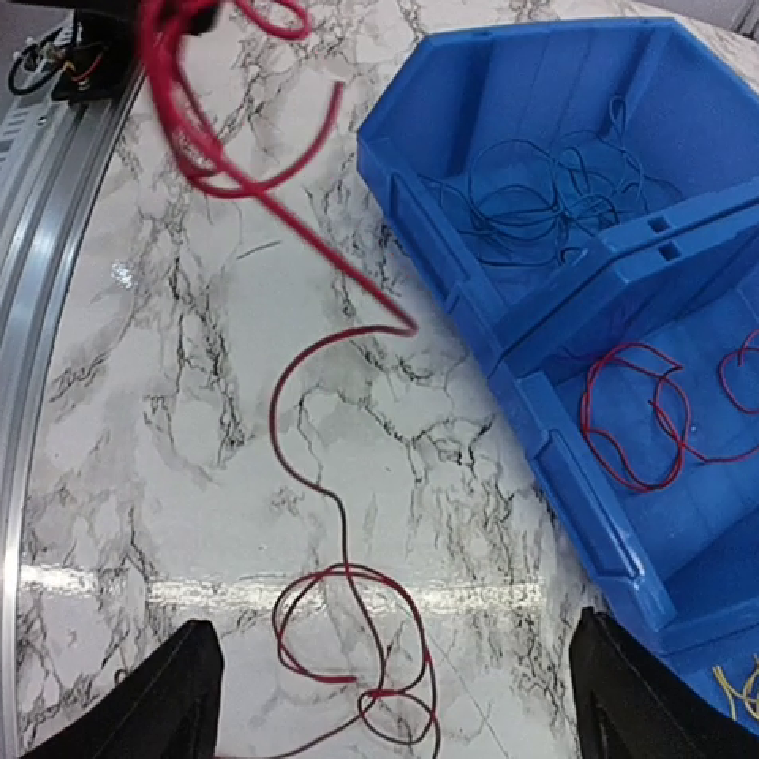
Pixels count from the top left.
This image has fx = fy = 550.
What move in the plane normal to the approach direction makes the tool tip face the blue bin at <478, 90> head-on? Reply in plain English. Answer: Aligning the claw with the blue bin at <478, 90> in the gripper frame takes 4.9 cm to the right and 11.1 cm up.
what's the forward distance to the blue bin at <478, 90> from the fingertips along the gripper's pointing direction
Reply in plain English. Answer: To be level with the blue bin at <478, 90>, the gripper must still advance 26.1 cm.
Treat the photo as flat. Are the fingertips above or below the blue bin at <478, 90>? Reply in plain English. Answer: In the photo, the fingertips are below the blue bin at <478, 90>.
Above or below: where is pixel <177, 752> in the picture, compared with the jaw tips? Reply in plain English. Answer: In the picture, pixel <177, 752> is below the jaw tips.
